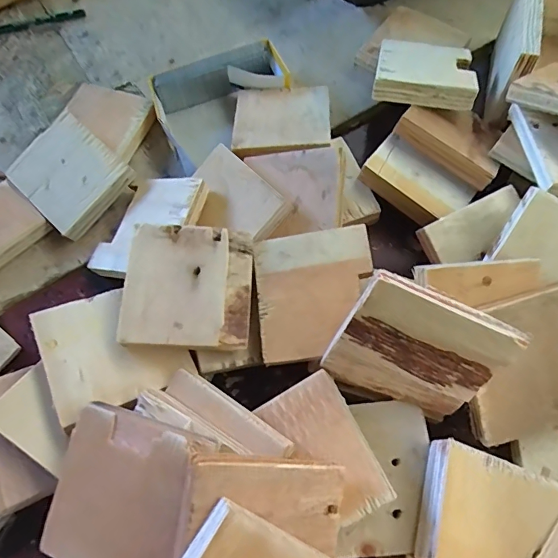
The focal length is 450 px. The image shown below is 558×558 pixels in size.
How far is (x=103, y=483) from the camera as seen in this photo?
260 mm

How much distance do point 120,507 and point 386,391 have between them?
0.176m

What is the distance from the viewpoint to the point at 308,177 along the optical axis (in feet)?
1.203

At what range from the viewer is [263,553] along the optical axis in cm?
21.4

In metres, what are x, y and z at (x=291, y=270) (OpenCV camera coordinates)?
(0.009, -0.006, 0.329)

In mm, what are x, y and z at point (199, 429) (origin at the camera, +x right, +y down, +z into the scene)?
(-47, 89, 269)

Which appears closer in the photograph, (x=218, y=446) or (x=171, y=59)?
(x=218, y=446)

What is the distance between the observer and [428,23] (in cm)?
48.0

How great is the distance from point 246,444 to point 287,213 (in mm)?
181

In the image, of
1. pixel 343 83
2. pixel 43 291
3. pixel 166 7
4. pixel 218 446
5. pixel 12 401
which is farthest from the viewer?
pixel 166 7

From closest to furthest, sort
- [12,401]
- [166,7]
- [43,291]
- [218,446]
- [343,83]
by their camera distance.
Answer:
[218,446], [12,401], [43,291], [343,83], [166,7]

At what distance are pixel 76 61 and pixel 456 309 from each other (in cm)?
47.6

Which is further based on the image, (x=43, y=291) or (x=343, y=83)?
(x=343, y=83)

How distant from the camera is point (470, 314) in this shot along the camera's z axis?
0.252 m

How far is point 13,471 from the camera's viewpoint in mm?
294

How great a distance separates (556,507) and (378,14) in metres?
0.499

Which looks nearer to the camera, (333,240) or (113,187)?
(333,240)

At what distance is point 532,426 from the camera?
0.980 ft

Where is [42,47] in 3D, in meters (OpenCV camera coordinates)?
(-0.258, -0.253, 0.495)

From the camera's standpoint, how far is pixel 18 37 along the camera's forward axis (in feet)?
1.649

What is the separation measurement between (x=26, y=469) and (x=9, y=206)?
8.90 inches

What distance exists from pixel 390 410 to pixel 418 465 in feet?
0.121

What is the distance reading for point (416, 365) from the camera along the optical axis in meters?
0.279
